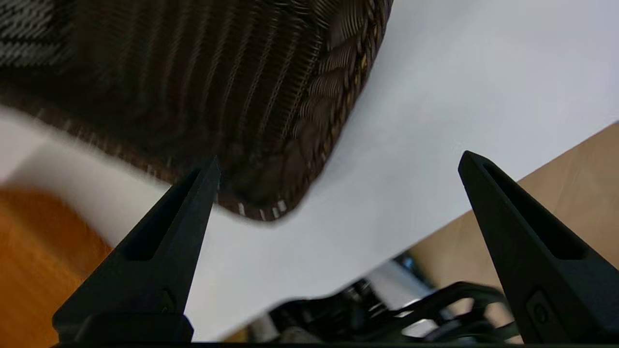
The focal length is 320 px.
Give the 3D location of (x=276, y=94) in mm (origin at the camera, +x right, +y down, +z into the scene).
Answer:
(-5, -96, 330)

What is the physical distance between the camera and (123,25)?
31.7 centimetres

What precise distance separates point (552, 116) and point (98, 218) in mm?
569

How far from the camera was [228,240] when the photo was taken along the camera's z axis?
370mm

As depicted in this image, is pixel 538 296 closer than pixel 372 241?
Yes

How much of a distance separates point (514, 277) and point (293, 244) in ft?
0.96

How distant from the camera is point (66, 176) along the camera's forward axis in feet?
1.18

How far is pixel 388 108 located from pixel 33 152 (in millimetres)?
419

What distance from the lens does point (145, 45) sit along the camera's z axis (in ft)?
1.06

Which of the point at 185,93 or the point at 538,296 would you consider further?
the point at 185,93

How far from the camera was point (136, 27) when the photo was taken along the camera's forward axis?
31.8 centimetres

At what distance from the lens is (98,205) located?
0.37 m

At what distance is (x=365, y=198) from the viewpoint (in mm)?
370

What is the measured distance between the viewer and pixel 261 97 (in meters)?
0.33

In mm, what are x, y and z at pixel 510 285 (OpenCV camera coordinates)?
(73, 32, 93)

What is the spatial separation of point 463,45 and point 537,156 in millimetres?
167

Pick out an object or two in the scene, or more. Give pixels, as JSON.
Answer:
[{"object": "orange basket", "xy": [44, 261]}]
